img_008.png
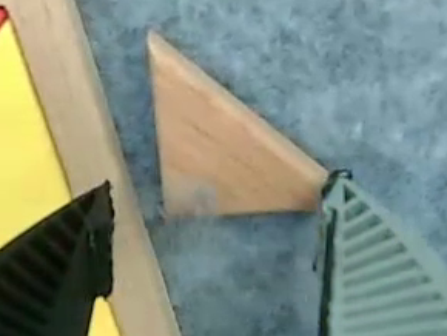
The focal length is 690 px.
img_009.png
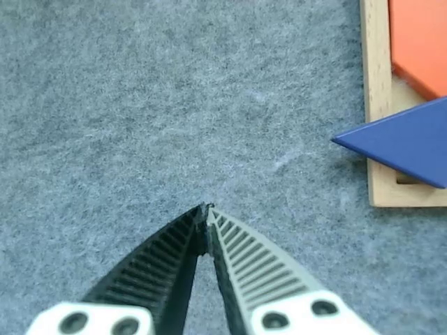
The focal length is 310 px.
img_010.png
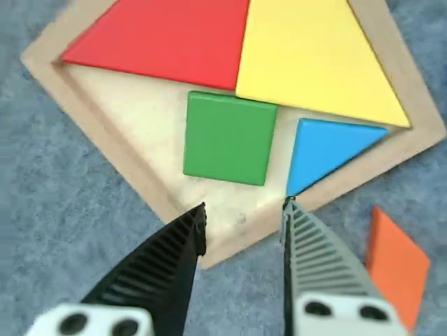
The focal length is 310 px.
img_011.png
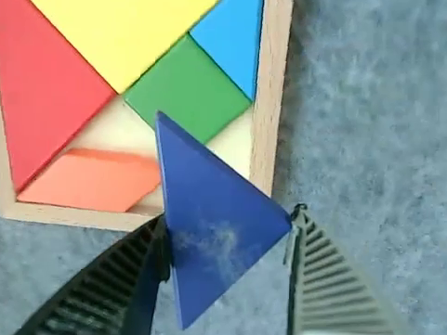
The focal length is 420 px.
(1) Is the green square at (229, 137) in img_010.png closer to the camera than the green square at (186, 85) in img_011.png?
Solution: yes
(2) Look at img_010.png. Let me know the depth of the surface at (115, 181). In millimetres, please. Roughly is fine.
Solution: 151
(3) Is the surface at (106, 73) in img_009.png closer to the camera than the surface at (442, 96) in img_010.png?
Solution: no
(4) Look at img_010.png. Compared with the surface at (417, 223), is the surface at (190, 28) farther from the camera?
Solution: no
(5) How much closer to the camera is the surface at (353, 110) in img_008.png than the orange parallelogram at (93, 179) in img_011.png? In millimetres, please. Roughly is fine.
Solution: 42
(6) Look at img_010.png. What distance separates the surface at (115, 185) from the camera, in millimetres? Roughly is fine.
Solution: 152
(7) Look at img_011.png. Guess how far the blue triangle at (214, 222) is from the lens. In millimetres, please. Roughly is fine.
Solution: 123
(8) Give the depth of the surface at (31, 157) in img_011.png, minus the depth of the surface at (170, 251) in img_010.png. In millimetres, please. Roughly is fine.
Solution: 73
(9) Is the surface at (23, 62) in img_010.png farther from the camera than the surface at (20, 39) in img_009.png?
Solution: no
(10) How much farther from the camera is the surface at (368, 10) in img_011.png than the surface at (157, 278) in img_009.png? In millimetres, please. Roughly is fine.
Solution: 58
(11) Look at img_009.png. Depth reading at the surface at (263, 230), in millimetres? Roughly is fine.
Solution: 154
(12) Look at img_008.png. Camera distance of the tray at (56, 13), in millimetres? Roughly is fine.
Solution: 112
